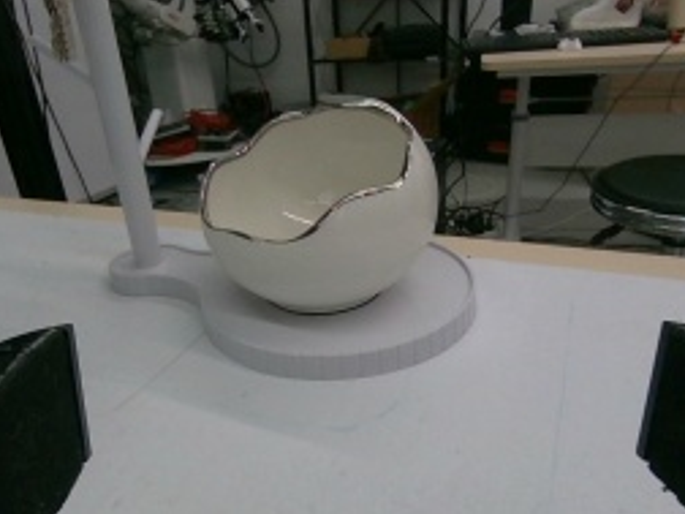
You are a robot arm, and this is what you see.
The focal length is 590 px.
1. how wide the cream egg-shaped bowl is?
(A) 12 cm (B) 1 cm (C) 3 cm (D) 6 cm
A
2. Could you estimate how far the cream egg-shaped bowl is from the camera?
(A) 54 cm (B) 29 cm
B
